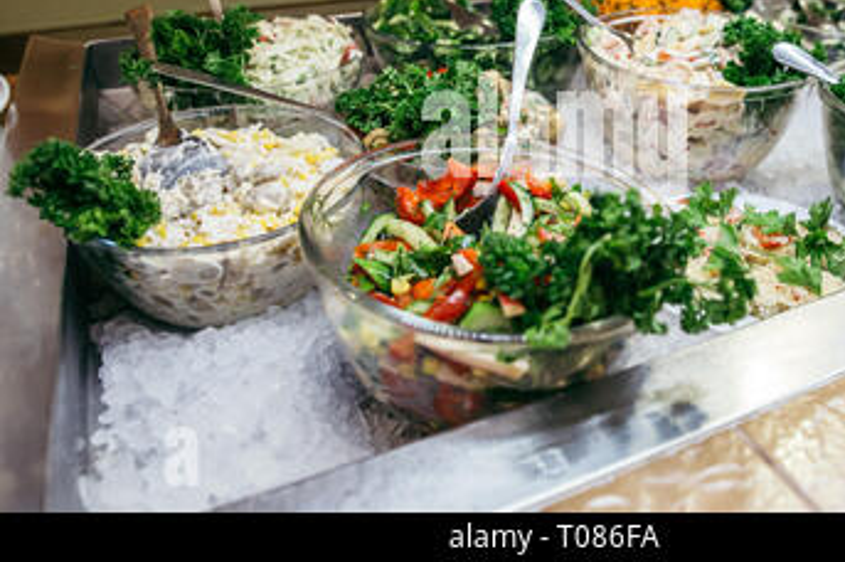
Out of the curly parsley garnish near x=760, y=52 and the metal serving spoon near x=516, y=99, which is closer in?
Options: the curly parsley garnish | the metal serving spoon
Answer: the metal serving spoon
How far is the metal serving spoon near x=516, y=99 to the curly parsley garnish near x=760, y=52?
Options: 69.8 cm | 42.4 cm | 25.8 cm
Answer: 25.8 cm
